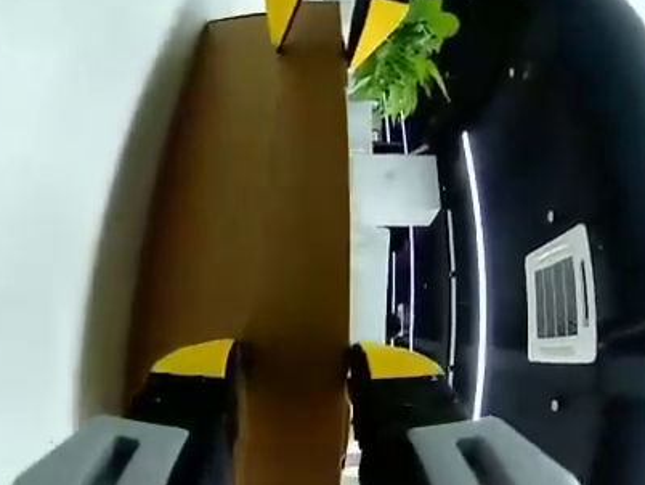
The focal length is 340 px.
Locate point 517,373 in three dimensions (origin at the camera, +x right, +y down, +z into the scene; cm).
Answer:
(197.3, 137.4, 282.4)

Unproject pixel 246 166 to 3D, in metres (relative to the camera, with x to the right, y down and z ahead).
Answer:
(-0.033, -0.033, 0.143)

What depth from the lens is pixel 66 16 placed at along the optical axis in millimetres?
74

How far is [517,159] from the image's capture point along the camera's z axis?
9.505ft

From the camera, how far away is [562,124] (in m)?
2.146

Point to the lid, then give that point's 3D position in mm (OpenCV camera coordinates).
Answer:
(284, 267), at (-14, 10, 129)

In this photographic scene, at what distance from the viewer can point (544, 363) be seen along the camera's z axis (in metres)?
2.422

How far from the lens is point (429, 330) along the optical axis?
5.176 m

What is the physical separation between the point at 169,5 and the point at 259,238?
0.142 m

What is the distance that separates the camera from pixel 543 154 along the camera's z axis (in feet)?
8.132

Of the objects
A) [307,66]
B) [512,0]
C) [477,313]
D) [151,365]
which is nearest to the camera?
[151,365]

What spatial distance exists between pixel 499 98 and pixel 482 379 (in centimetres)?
317.6

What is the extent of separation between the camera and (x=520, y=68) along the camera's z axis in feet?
8.307

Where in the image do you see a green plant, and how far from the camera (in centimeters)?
(400, 60), 61.8 centimeters

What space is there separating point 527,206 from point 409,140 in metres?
2.670

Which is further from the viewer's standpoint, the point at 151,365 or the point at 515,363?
the point at 515,363

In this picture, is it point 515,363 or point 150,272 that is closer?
point 150,272

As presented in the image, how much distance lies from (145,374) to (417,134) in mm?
5439

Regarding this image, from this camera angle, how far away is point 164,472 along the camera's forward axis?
0.048m
